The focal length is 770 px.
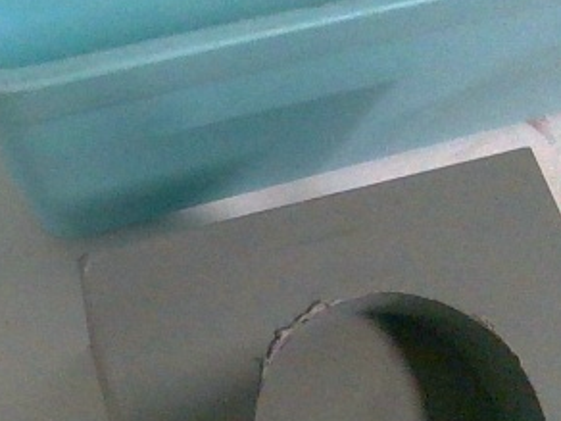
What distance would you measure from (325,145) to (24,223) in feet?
0.282

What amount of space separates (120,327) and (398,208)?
0.055m

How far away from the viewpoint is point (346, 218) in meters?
0.140

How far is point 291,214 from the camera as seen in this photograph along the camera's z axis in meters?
0.139

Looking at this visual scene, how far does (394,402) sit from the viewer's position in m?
0.129

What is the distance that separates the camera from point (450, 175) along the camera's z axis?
0.489 ft

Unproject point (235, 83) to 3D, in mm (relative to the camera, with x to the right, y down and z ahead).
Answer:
(-8, -23, 140)

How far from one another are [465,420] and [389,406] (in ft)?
0.043

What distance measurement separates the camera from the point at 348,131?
0.194 meters

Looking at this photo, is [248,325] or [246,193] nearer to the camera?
[248,325]

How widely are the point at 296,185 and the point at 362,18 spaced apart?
0.100m

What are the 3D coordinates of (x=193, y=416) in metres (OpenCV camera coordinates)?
(-0.014, 0.033, 0.120)

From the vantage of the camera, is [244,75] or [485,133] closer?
[244,75]

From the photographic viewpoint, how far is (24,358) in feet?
0.642

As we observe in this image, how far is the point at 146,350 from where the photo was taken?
123mm

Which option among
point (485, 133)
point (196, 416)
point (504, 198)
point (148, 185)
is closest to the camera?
point (196, 416)

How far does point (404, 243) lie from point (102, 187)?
0.072 metres

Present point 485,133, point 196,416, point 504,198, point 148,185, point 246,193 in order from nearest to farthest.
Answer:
1. point 196,416
2. point 504,198
3. point 148,185
4. point 246,193
5. point 485,133

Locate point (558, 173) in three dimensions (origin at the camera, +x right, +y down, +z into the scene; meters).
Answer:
(0.085, -0.011, 0.249)

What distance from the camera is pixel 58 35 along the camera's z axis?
228 mm

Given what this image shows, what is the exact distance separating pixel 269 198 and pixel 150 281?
3.87 inches

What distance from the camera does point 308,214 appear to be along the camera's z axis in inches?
5.49

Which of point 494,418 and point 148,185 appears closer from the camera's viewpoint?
point 494,418
